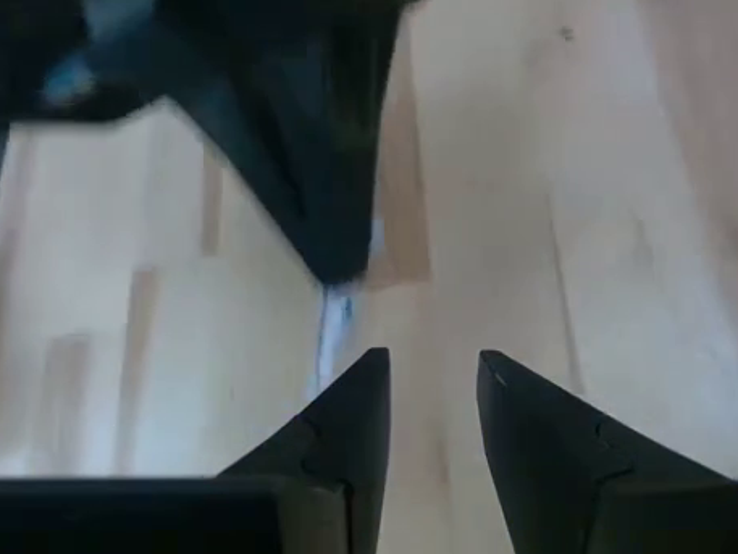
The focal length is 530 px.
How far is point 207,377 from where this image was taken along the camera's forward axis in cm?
19.7

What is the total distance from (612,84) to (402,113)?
0.251 ft

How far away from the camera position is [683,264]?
0.154 m

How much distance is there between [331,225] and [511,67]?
0.113 metres

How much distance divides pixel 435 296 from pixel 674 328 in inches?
2.87

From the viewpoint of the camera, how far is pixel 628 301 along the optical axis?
156mm

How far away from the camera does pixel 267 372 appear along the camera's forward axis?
7.48 inches

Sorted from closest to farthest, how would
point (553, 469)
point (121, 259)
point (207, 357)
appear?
point (553, 469), point (207, 357), point (121, 259)

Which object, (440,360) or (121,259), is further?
(121,259)

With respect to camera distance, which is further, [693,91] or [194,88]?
[693,91]

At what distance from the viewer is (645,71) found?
0.582 ft

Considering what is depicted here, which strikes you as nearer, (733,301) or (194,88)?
(194,88)

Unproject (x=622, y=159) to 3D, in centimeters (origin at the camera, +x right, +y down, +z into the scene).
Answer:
(8.4, -3.9, 17.1)

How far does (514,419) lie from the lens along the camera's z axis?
0.082m

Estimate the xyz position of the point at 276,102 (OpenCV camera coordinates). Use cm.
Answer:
(-2.2, -4.1, 12.4)

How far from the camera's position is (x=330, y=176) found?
5.06 inches

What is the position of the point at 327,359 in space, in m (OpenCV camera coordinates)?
(-0.014, 0.029, 0.184)

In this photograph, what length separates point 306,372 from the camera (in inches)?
7.28

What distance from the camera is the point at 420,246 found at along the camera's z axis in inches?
7.29

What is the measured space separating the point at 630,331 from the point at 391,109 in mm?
121

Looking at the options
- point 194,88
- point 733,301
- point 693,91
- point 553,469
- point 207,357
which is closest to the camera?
point 553,469

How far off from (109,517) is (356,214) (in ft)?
0.334
